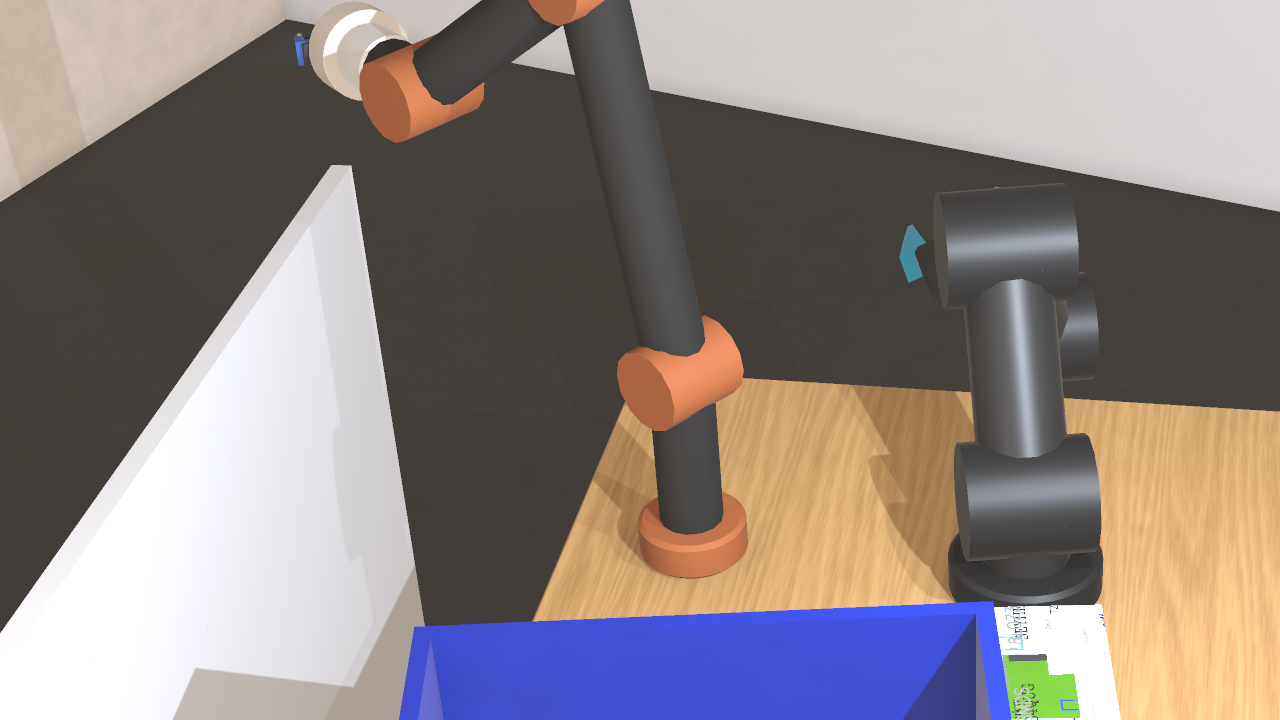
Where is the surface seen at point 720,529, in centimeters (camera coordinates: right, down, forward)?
(6.9, 14.5, 203.6)

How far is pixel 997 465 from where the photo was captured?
191.1cm

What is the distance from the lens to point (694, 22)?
4.48m

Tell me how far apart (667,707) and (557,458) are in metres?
1.92

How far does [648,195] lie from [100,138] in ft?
9.66

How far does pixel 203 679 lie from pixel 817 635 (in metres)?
0.62

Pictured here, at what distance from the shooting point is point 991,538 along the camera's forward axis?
1.91 metres

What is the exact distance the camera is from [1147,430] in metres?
2.17

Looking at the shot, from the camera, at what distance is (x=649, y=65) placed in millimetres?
4590

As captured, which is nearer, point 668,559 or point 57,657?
point 57,657

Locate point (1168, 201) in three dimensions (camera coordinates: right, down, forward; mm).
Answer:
(908, -272, 4096)

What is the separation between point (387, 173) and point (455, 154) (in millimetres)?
136

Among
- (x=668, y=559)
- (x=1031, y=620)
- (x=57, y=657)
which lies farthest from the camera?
(x=668, y=559)

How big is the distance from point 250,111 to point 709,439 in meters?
2.86

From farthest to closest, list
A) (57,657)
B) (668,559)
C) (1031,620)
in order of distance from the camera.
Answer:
(668,559) → (1031,620) → (57,657)

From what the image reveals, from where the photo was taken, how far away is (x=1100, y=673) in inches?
71.25

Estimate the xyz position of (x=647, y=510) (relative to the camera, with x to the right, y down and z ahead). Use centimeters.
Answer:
(0.7, 13.0, 206.8)

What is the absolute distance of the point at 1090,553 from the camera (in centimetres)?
196.9

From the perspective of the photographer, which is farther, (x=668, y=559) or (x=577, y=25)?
(x=668, y=559)

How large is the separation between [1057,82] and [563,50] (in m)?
1.04

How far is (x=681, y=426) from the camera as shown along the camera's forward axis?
1.97m

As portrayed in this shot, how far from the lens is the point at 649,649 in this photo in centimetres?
164.8
